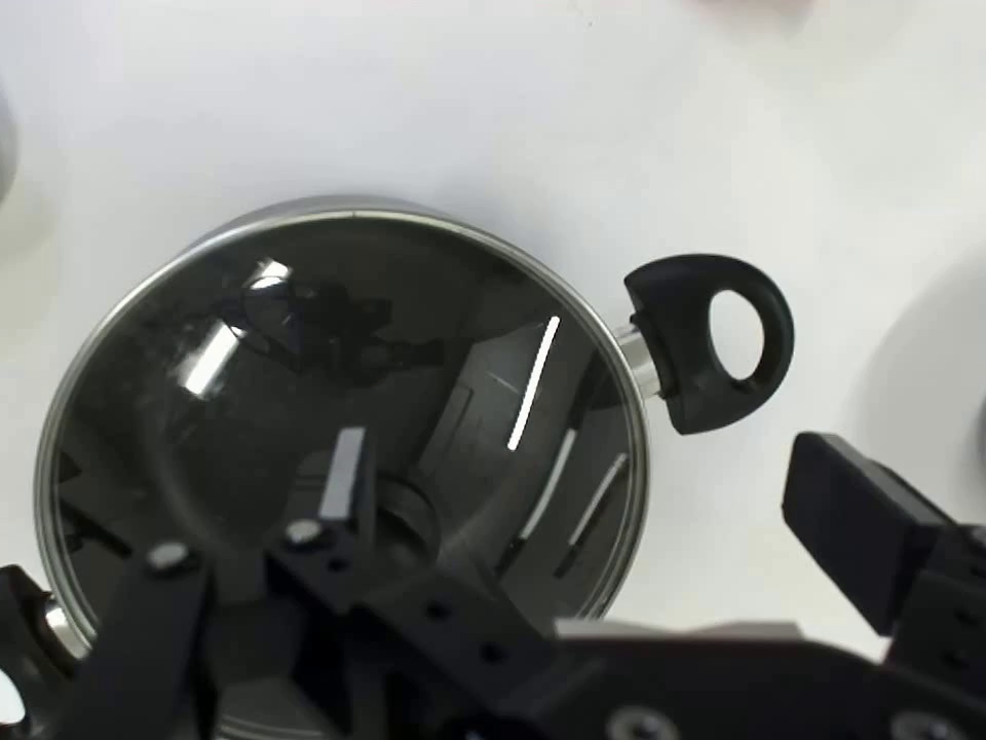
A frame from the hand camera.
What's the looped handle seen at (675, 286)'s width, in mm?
56mm

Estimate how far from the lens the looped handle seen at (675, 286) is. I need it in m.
0.306m

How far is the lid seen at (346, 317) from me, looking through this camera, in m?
0.329m

